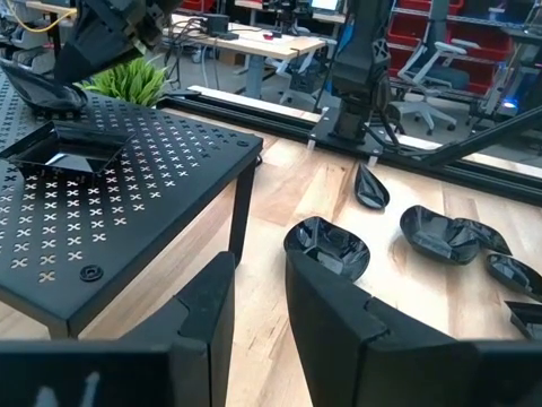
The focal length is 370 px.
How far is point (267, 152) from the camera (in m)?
0.613
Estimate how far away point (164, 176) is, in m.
0.234
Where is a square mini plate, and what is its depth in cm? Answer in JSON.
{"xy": [69, 147], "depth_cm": 25.0}
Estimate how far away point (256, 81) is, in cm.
225.2
